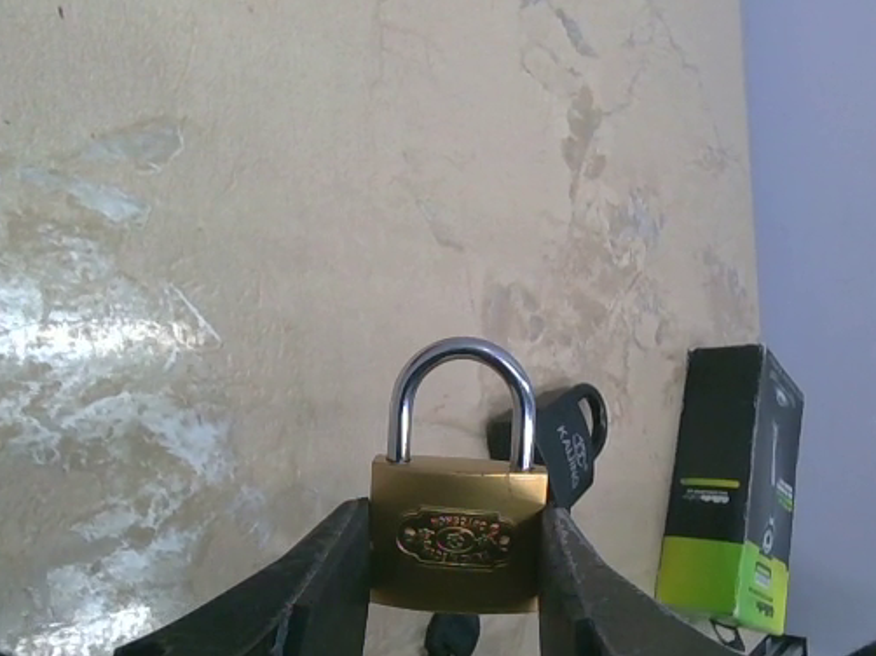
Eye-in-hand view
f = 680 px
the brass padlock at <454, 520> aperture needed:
36 millimeters
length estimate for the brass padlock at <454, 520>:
58 millimeters
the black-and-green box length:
183 millimeters
